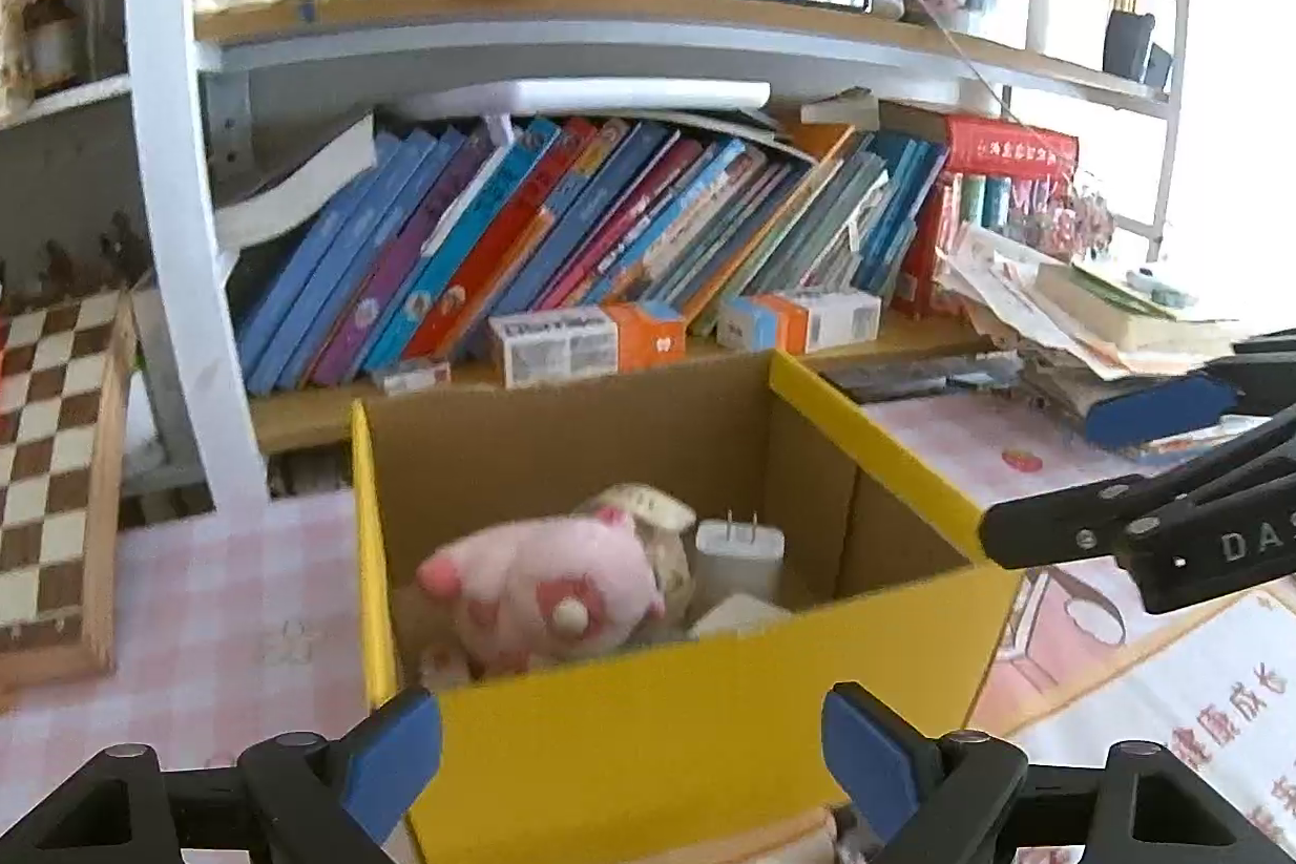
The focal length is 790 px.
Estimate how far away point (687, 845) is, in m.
0.29
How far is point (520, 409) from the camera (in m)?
0.40
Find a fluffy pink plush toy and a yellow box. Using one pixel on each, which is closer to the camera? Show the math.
Fluffy pink plush toy: at (536, 592), depth ≈ 30.6 cm
Yellow box: at (582, 767), depth ≈ 24.2 cm
Compare the depths: 24.2 < 30.6
Answer: yellow box
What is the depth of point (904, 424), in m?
0.62
